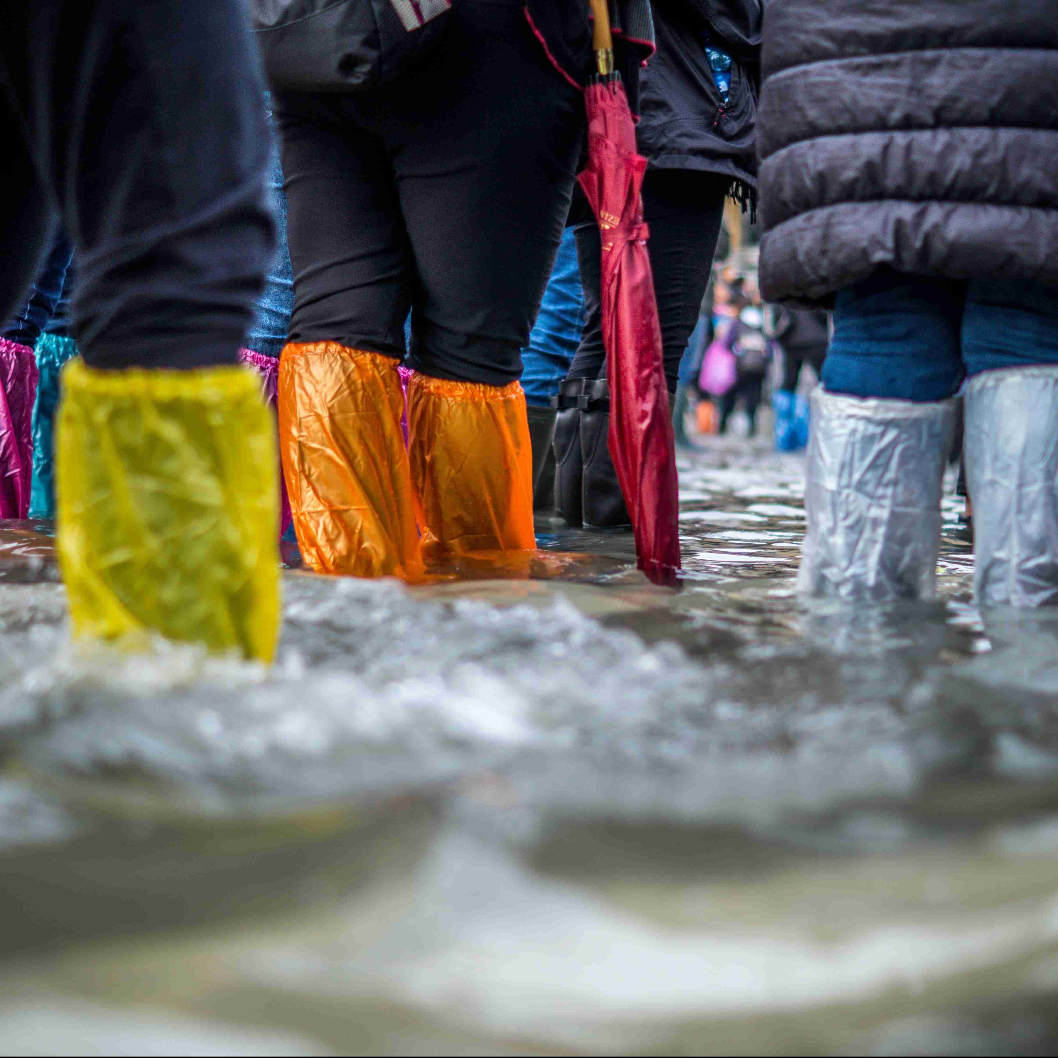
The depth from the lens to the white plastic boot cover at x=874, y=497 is 8.0 feet.
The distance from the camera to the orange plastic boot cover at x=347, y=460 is 8.7 feet.
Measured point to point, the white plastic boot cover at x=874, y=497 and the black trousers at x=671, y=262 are 3.7 feet apart.
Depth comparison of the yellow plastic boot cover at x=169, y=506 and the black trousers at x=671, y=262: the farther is the black trousers.
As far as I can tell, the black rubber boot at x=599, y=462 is 11.6 feet from the camera.
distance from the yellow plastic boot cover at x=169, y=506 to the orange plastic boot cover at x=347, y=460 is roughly 2.2 feet
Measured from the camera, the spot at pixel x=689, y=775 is 6.0 feet away.
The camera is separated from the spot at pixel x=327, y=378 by 8.7 feet.
